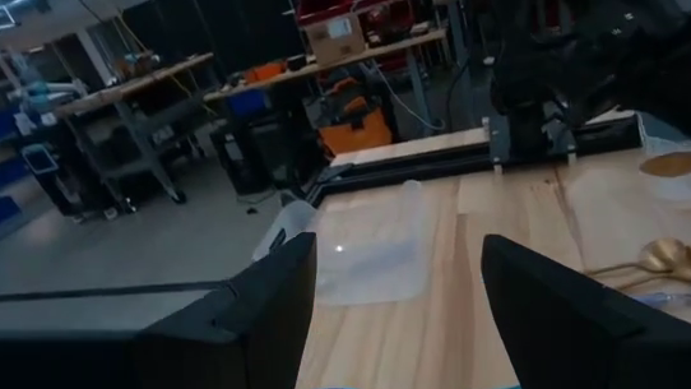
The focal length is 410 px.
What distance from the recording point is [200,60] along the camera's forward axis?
406.0cm

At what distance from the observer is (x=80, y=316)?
2.491 meters

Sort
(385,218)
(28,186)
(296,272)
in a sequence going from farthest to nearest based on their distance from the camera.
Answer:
1. (28,186)
2. (385,218)
3. (296,272)

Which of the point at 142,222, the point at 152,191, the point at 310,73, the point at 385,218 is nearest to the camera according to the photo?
the point at 385,218

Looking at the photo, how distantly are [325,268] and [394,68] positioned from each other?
3.192 m

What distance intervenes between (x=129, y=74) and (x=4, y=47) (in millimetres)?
1910

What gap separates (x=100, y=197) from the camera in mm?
3894

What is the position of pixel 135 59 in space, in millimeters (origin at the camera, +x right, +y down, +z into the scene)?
(-1922, -1243, 3857)

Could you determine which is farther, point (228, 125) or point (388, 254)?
point (228, 125)

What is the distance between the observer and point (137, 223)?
3.565 metres

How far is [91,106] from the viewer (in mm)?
3454

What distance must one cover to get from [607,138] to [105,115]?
4.118 metres

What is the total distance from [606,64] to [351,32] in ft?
8.468

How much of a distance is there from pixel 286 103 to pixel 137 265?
5.036 ft

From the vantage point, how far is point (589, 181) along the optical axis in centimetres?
53.9

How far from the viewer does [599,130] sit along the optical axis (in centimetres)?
61.1

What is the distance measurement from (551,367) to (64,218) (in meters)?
5.162

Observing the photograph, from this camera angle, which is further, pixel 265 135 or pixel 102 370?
pixel 265 135

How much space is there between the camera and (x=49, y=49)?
15.141 feet

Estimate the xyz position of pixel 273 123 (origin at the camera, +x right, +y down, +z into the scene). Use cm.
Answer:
(-51.1, -51.2, 298.0)

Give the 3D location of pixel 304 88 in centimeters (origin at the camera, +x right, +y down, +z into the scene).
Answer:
(-32.7, -84.6, 330.3)

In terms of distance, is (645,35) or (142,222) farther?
(142,222)

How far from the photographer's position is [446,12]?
2.413m
